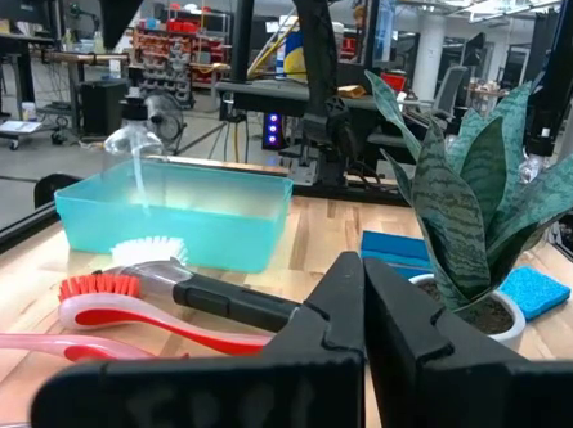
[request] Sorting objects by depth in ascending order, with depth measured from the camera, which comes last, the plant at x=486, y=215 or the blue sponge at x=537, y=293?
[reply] the blue sponge
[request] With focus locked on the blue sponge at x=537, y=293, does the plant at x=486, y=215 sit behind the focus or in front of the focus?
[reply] in front of the focus
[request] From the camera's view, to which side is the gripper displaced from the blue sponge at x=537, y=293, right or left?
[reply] left
